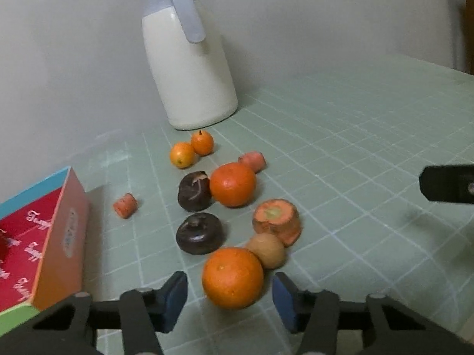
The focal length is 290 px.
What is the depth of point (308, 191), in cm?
25.5
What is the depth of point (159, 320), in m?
0.102
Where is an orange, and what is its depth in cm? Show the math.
Position in the image: (232, 273)
Edges: (232, 247), (232, 309)
Size in the image = 309 - 247 = 62 px
Real size: about 3.7 cm
Depth = focal length * real size / size in the image = 290 * 3.7 / 62 = 17.3 cm
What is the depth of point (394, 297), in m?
0.146
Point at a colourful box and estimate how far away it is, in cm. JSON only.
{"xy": [19, 262], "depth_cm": 27.7}
